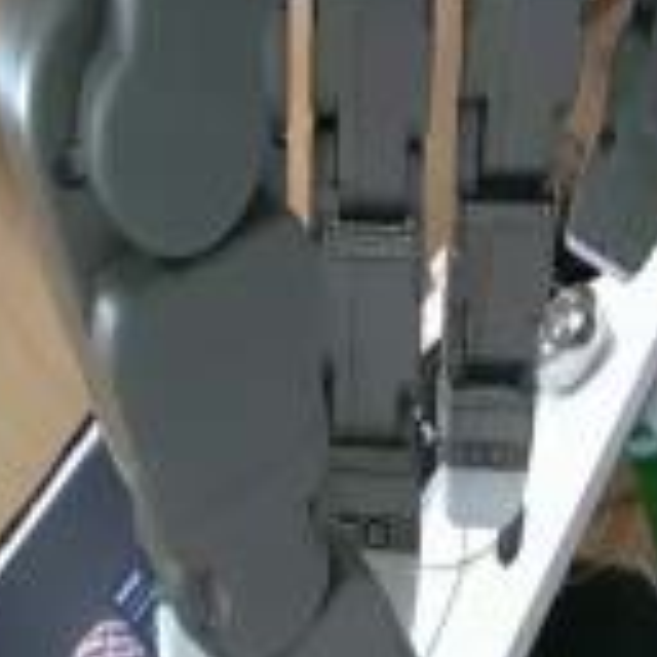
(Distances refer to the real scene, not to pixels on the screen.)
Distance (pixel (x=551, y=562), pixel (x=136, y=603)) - 52.9 cm.
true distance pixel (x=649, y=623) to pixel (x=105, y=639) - 70.7 cm.
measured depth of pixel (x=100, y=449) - 92.7 cm.
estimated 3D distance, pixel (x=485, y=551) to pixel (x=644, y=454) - 67.2 cm.
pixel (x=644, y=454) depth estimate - 129.9 cm.
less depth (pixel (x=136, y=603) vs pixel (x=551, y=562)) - Pixel (x=551, y=562).
